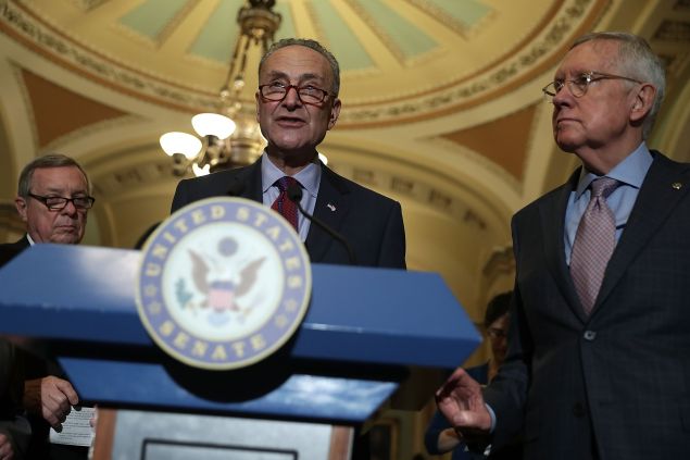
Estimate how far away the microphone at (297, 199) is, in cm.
137.4
